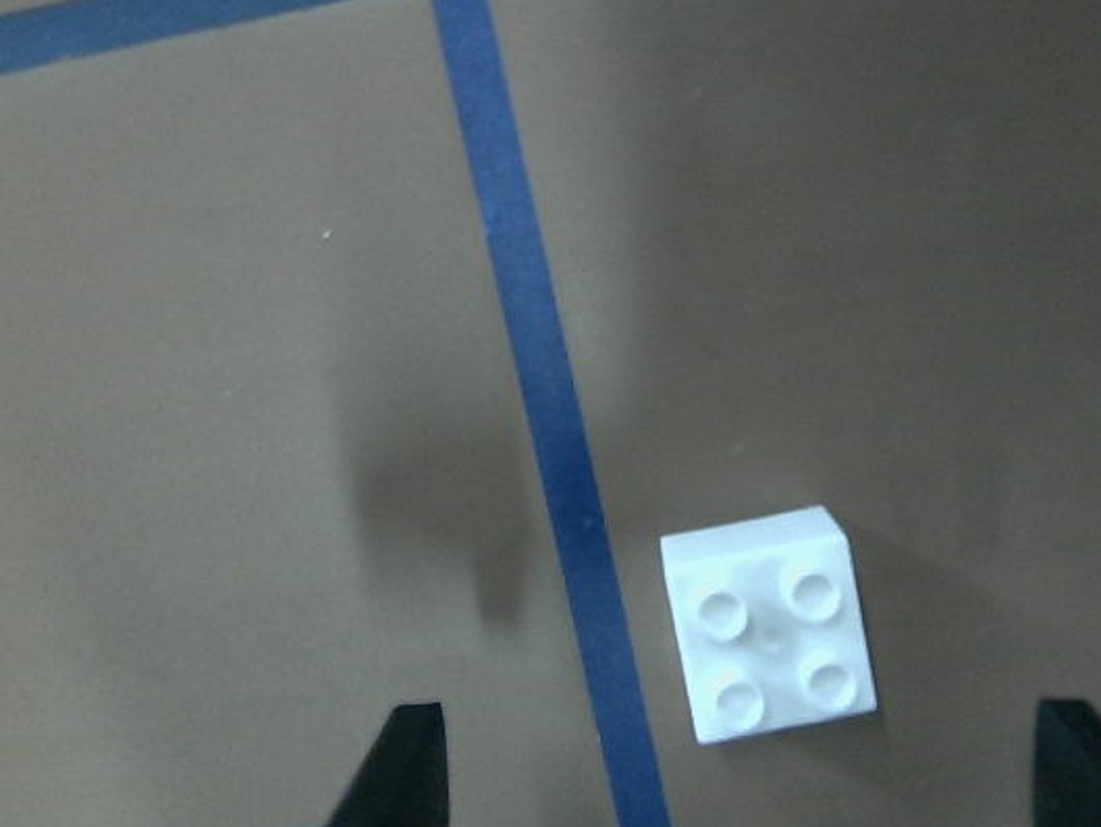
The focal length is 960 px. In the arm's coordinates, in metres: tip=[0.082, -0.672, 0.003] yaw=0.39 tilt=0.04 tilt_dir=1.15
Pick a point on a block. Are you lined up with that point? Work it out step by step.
Block: at (763, 597)
Going straight down, the gripper lands at: (742, 701)
Error right in the image ≈ 0.004 m
Error up in the image ≈ 0.017 m
Image right, in the arm's axes = (cos(yaw), sin(yaw)) = (cos(0.39), sin(0.39)) = (0.925, 0.380)
Image up, in the arm's axes = (-sin(yaw), cos(yaw)) = (-0.380, 0.925)
Move = error right × image right + error up × image up = 0.004 × (0.925, 0.380) + 0.017 × (-0.380, 0.925) = (-0.003, 0.017) m
New position = tip + move = (0.082, -0.672) + (-0.003, 0.017) = (0.079, -0.655) m
Length of the move = √((-0.003)² + 0.017²) = 0.017 m
Lined up (within 0.02 m)? 0.017 < 0.02, so yes
